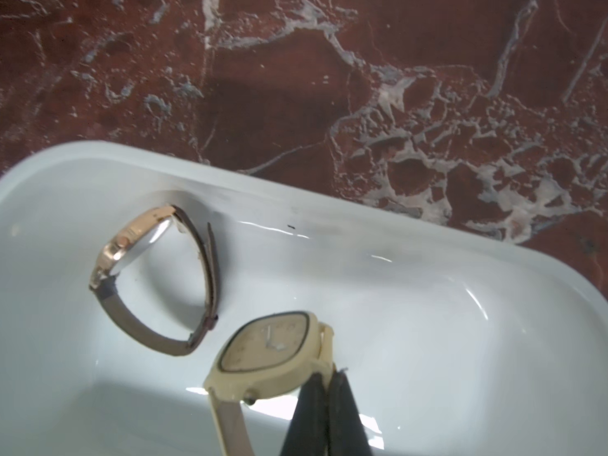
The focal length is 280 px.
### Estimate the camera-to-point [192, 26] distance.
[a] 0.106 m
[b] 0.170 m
[b]

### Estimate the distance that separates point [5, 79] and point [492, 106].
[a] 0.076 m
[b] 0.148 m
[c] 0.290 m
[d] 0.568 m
[c]

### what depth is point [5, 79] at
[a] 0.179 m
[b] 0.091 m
[a]

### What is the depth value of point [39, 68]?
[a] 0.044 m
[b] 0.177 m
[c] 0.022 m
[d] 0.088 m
[b]

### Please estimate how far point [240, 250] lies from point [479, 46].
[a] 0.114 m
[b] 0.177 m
[b]

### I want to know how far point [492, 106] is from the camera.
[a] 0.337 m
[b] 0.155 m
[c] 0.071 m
[b]

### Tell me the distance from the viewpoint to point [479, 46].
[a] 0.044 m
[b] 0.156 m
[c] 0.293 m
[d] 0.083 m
[b]

